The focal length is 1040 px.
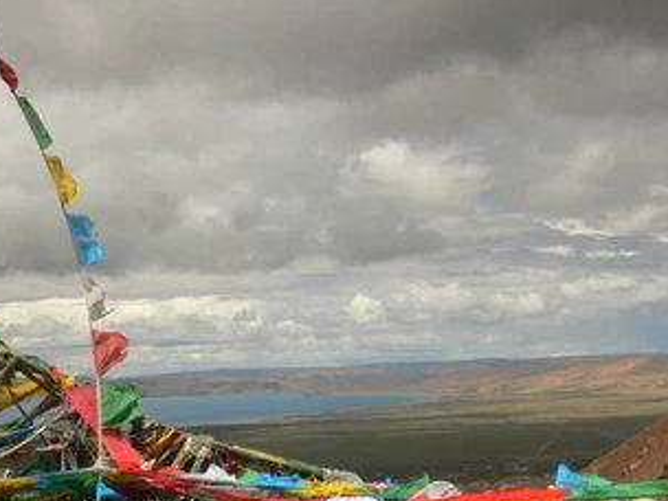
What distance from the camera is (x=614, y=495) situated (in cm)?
652

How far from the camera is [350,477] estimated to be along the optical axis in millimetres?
9777

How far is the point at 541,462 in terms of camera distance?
243 ft

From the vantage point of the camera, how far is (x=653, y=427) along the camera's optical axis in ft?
88.1

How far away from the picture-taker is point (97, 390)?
839cm

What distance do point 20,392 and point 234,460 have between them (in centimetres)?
226

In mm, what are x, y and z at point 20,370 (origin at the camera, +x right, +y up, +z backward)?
(-2694, -1028, -8726)

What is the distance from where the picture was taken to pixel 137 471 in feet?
25.9

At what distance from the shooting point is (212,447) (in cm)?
973

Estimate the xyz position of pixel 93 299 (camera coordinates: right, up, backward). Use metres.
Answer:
(-2.07, -0.43, -8.80)

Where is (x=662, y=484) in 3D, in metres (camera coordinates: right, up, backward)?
(2.10, -1.50, -6.66)

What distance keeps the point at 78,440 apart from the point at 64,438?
0.12 metres

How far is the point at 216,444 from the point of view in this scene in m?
9.88

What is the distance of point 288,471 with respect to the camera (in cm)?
1015
